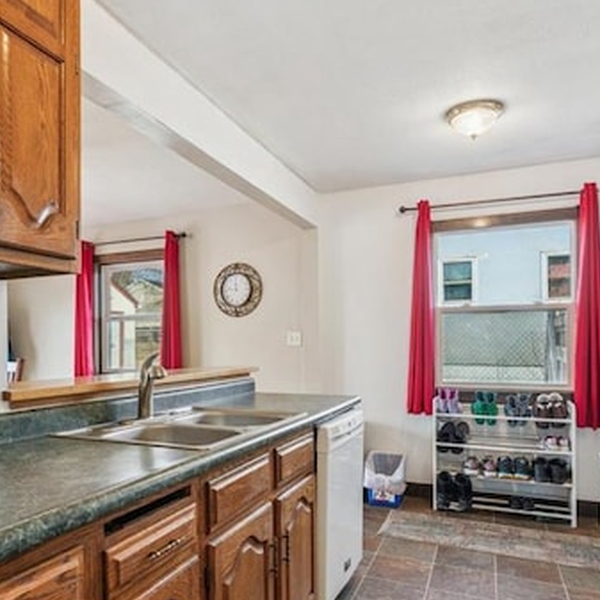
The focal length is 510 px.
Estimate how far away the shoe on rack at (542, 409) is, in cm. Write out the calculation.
Edges: (542, 393), (542, 429)
Physical size ≈ 25.4 cm
Size in the image = 429 − 393 = 36 px
Distance = focal length × physical size ÷ size in the image = 510 × 25.4 ÷ 36 = 359.8 cm
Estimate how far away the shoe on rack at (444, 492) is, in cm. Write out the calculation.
Edges: (445, 470), (445, 509)
Physical size ≈ 28.7 cm
Size in the image = 509 − 470 = 39 px
Distance = focal length × physical size ÷ size in the image = 510 × 28.7 ÷ 39 = 375.3 cm
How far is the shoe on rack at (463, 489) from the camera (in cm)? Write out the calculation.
Edges: (462, 472), (464, 511)
Physical size ≈ 28.3 cm
Size in the image = √((464 − 462)² + (511 − 472)²) = 39 px
Distance = focal length × physical size ÷ size in the image = 510 × 28.3 ÷ 39 = 370.1 cm
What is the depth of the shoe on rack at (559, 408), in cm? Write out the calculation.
Edges: (557, 392), (560, 421)
Physical size ≈ 20.2 cm
Size in the image = √((560 − 557)² + (421 − 392)²) = 29 px
Distance = focal length × physical size ÷ size in the image = 510 × 20.2 ÷ 29 = 355.2 cm
